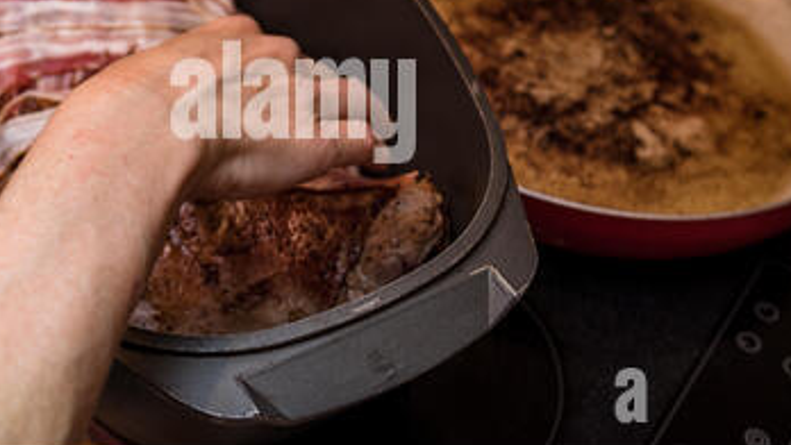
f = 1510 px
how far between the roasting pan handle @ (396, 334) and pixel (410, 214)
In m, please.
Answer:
0.127 metres
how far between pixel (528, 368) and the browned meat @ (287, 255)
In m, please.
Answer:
0.135 metres
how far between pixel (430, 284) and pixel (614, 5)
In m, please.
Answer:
0.349 metres
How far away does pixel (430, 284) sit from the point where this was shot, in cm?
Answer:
56.6 centimetres
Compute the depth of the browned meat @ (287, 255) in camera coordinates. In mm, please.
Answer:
671 millimetres
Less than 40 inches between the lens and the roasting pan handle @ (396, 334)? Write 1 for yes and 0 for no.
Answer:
1
